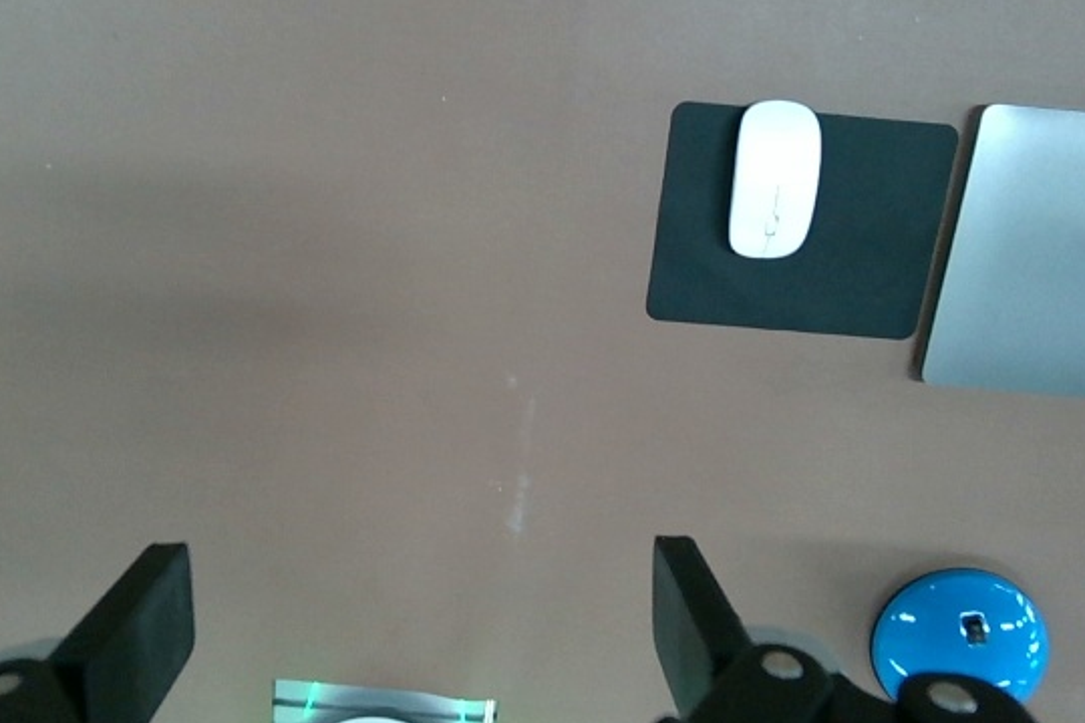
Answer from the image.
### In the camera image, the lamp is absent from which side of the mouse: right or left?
Left.

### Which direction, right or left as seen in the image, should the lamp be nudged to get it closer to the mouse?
Left.

